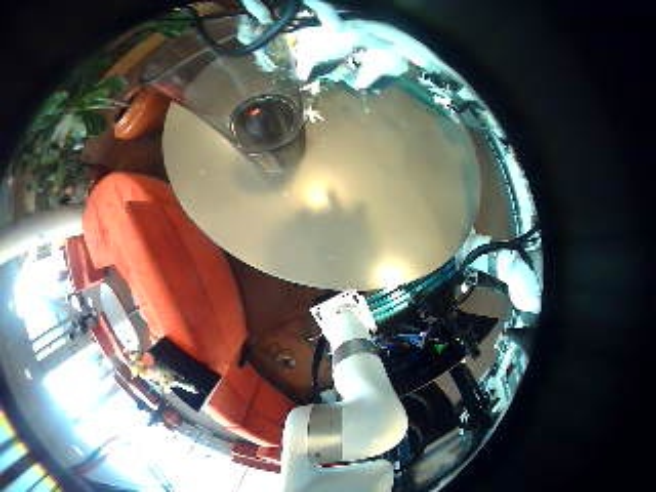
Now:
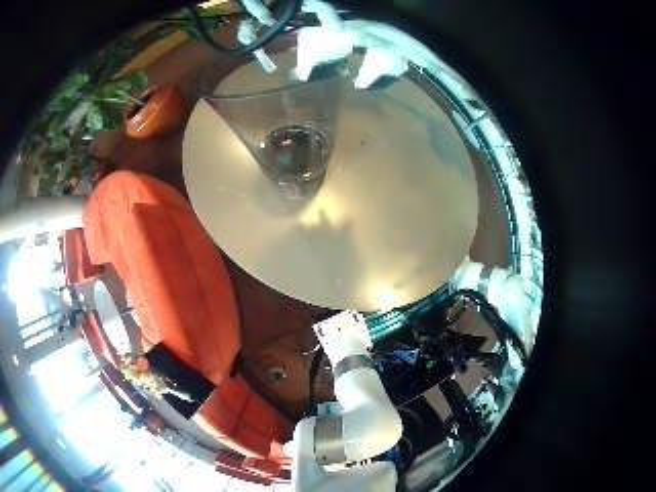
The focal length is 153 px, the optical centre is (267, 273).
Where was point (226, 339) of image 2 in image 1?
[230, 329]
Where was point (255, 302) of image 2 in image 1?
[257, 290]
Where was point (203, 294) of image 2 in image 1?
[203, 285]
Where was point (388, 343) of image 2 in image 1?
[393, 325]
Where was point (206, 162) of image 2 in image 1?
[186, 150]
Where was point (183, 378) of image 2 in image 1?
[188, 370]
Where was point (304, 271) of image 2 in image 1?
[294, 250]
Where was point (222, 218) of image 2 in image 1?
[205, 203]
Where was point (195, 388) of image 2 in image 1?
[200, 379]
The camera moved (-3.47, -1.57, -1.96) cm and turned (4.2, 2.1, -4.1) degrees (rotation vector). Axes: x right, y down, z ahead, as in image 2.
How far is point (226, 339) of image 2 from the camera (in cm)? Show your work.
In image 1: (230, 329)
Lens distortion: small
Without the rotation = (230, 329) rotated by (-4.2, -2.1, 4.1) degrees = (218, 340)
Disparity in x = 218 − 226 = -8 px, too small to triangulate
Depth ≈ 92.9 cm
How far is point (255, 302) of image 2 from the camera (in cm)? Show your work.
In image 1: (257, 290)
Lens distortion: small
Without the rotation = (257, 290) rotated by (-4.2, -2.1, 4.1) degrees = (250, 301)
Disparity in x = 250 − 255 = -5 px, too small to triangulate
Depth ≈ 112.4 cm
